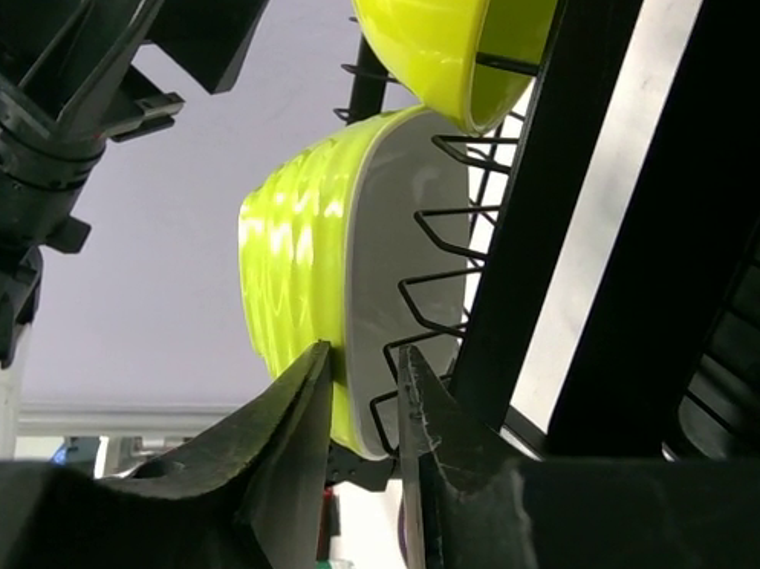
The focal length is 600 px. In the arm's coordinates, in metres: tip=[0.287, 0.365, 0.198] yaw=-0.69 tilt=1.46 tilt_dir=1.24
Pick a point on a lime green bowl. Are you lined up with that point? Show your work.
Lime green bowl: pixel (332, 237)
Where the gripper would land, going straight down: (490, 363)
Offset right in the image: about 0.001 m
Offset up in the image: about 0.030 m
Image right, in the arm's axes = (cos(yaw), sin(yaw)) = (cos(-0.69), sin(-0.69)) = (0.771, -0.637)
Image up, in the arm's axes = (-sin(yaw), cos(yaw)) = (0.637, 0.771)
Move = offset right * image right + offset up * image up = 0.001 * (0.771, -0.637) + 0.030 * (0.637, 0.771) = (0.020, 0.022) m
New position = tip + move = (0.287, 0.365) + (0.020, 0.022) = (0.307, 0.387) m
Length of the move = sqrt(0.020^2 + 0.022^2) = 0.030 m
Lined up (within 0.02 m)? 0.030 >= 0.02, so no
